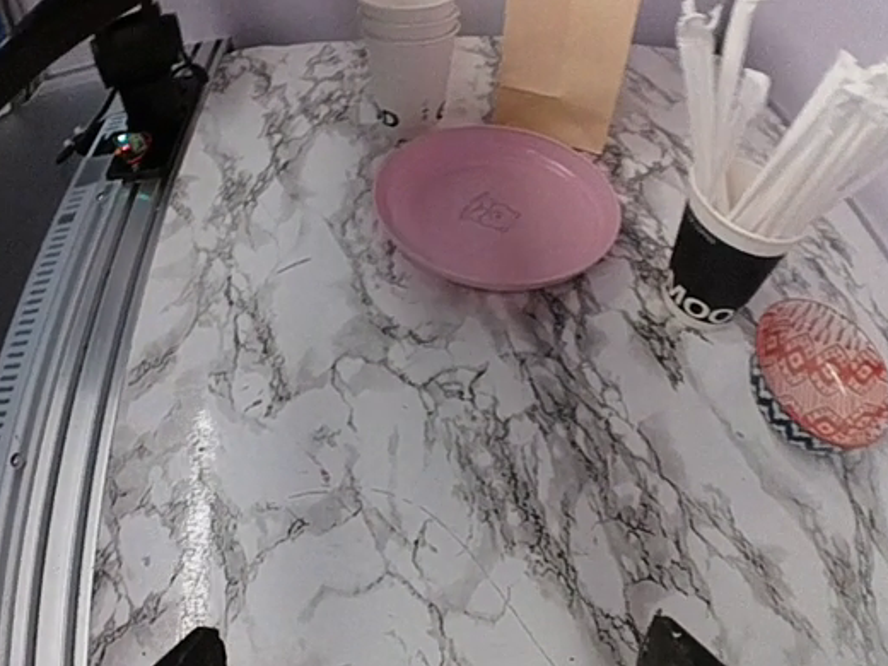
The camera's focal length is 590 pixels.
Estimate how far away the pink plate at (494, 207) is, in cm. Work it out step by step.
True span ≈ 19.3 cm
Edges: (378, 208), (619, 208)
Span in the image = 619 - 378 = 241 px
Depth = focal length * true span / span in the image = 590 * 19.3 / 241 = 47.2 cm
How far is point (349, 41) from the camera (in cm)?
71.5
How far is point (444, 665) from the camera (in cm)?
28.1
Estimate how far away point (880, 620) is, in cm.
28.2
